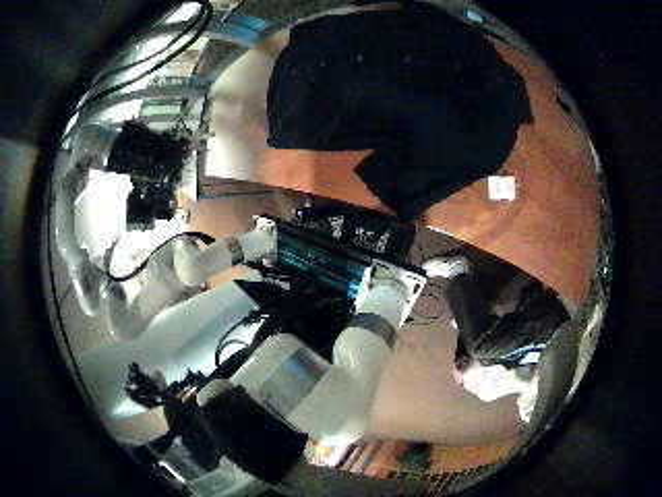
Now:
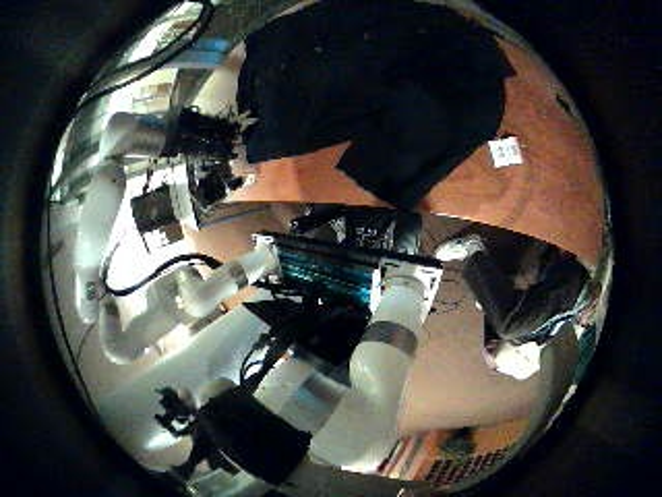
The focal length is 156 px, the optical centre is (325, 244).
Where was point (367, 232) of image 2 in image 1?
[364, 234]
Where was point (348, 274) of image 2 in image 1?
[340, 268]
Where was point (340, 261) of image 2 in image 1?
[334, 256]
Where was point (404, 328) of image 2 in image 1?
[387, 322]
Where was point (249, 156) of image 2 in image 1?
[271, 141]
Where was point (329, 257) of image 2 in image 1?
[326, 250]
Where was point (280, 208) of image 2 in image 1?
[281, 195]
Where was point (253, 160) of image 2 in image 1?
[275, 146]
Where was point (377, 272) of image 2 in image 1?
[368, 270]
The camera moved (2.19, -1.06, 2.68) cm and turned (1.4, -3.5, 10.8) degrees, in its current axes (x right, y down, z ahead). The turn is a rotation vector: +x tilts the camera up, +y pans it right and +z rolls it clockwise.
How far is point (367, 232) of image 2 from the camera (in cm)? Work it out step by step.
In image 1: (364, 234)
Lens distortion: small
With the camera's turn undone = (364, 234) rotated by (-1.4, 3.5, -10.8) degrees = (372, 230)
Disparity in x = 372 − 367 = 5 px, too small to triangulate
Depth by eye ≈ 37.9 cm
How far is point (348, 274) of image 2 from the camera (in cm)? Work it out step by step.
In image 1: (340, 268)
Lens distortion: small
With the camera's turn undone = (340, 268) rotated by (-1.4, 3.5, -10.8) degrees = (354, 268)
Disparity in x = 354 − 348 = 6 px, too small to triangulate
Depth by eye ≈ 38.9 cm
